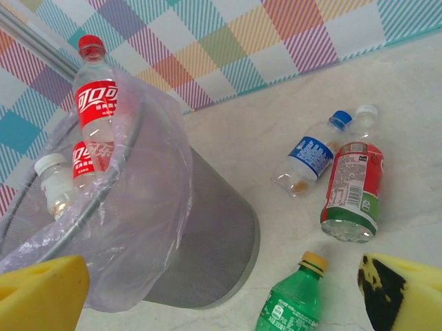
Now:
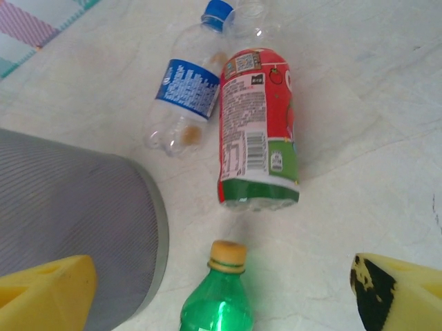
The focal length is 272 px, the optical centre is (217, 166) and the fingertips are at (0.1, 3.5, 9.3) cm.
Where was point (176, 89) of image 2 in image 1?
[305, 153]
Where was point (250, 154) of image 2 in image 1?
[350, 196]
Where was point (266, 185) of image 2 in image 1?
[357, 215]
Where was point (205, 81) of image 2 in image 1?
[324, 153]
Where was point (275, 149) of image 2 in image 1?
[366, 198]
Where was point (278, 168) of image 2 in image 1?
[366, 209]
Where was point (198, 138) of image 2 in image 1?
[305, 190]
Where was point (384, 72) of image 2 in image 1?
out of view
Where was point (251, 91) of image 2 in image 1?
[357, 163]
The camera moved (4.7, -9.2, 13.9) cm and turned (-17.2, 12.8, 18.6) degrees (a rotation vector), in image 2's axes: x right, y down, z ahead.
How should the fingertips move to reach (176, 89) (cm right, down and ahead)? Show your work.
In image 1: (305, 153)
Lens distortion: small
With the camera's turn undone = (305, 153) rotated by (17.2, -12.8, -18.6) degrees = (224, 52)
Shift in x = 224 - 176 = 48 px
Pixels from centre = 224 - 217 = 7 px
Depth = (focal length * move right - pixels from centre * move ahead) / shift = (272 * 4.7 - 7 * 13.9) / 48 = (1278.4 - 97.3) / 48 = 1181.1 / 48 = 24.6 cm
Right of the camera = (x - centre x) * depth / focal length = (176 - 217) * 24.6 / 272 = -3.7 cm
Down from the camera = (y - centre y) * depth / focal length = (89 - 166) * 24.6 / 272 = -7.0 cm
Offset = (right, down, depth) - fingertips = (-3.7, -7.0, 24.6) - (0.1, 3.5, 9.3) = (-3.8, -10.5, 15.3) cm
Between the fingers? no
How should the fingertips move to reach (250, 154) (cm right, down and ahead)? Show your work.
In image 1: (350, 196)
Lens distortion: small
With the camera's turn undone = (350, 196) rotated by (17.2, -12.8, -18.6) degrees = (274, 83)
Shift in y = 83 - 154 = -71 px
Pixels from centre = 83 - 166 = -83 px
Depth = (focal length * move down - pixels from centre * move ahead) / shift = (272 * (-9.2) - (-83) * 13.9) / (-71) = (-2502.4 - (-1153.7)) / (-71) = -1348.7 / (-71) = 19.0 cm
Right of the camera = (x - centre x) * depth / focal length = (250 - 217) * 19.0 / 272 = 2.3 cm
Down from the camera = (y - centre y) * depth / focal length = (154 - 166) * 19.0 / 272 = -0.8 cm
Offset = (right, down, depth) - fingertips = (2.3, -0.8, 19.0) - (0.1, 3.5, 9.3) = (2.2, -4.3, 9.7) cm
Between the fingers? no
